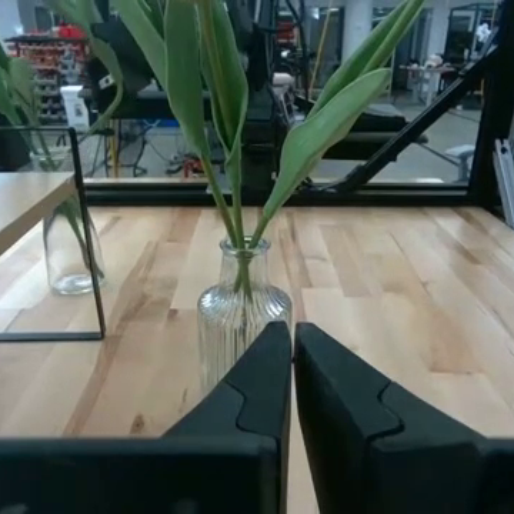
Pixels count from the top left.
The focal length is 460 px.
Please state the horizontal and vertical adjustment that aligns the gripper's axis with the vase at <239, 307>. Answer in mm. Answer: It's 17 mm left and 58 mm down.
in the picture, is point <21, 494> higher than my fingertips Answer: No.
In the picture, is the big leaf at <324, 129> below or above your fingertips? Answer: The big leaf at <324, 129> appears above the fingertips in the picture.
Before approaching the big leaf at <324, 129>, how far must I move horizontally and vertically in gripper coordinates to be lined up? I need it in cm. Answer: Move 2 cm right and 4 cm up.
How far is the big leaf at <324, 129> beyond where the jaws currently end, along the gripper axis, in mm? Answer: 121 mm forward.
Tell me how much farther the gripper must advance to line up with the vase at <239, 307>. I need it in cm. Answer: Around 14 cm forward.
